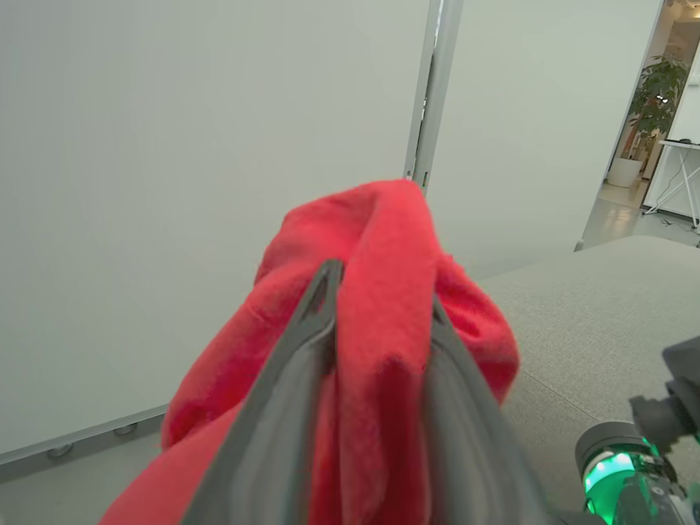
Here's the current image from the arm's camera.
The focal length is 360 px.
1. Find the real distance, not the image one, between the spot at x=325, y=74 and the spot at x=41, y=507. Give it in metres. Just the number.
0.810
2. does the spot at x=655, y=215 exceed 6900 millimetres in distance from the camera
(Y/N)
N.
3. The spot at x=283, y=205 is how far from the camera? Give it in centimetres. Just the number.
63.3
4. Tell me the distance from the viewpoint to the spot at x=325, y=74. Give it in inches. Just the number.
23.0
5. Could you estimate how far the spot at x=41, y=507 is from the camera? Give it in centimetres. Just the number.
53.9
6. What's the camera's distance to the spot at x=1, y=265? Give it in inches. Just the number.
17.5
